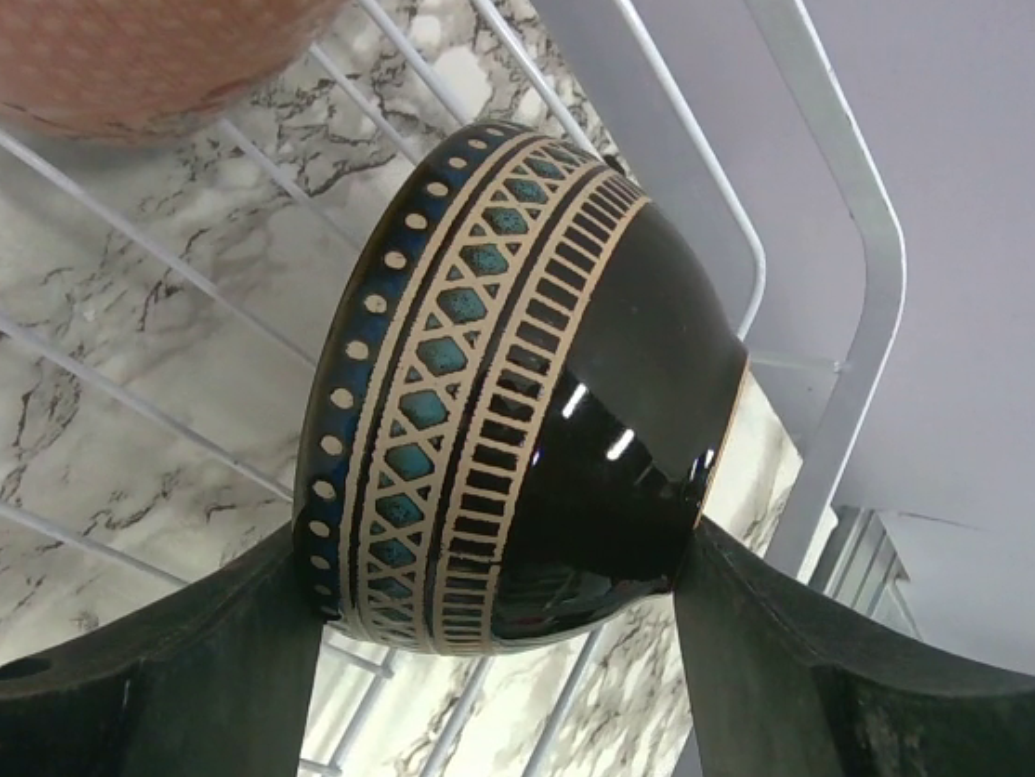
Would you mind estimating how wide the dark bowl is? Roughly is fine. -> Roughly 3 inches.
camera to the dark bowl distance pls
Roughly is fine. -> Roughly 4 inches.
